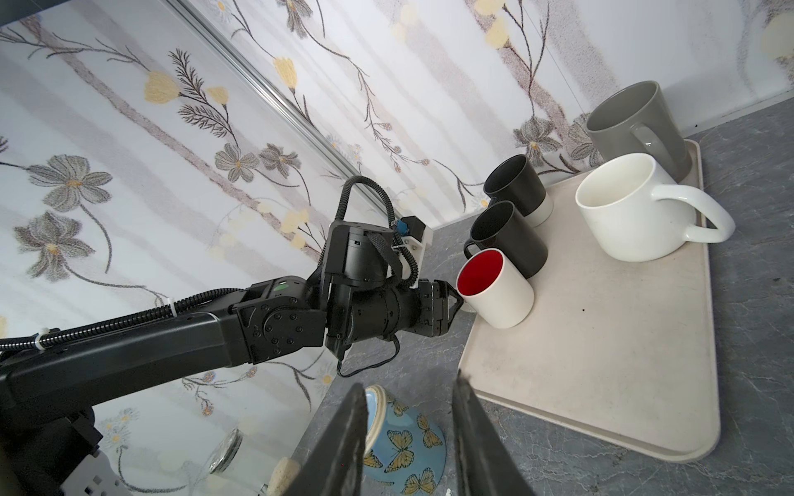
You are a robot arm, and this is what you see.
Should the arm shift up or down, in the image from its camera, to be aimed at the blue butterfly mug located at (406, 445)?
down
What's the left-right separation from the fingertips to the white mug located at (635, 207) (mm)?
235 millimeters to the right
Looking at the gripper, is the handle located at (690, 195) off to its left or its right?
right
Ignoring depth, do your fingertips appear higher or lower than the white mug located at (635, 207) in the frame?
lower
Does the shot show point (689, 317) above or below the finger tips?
above
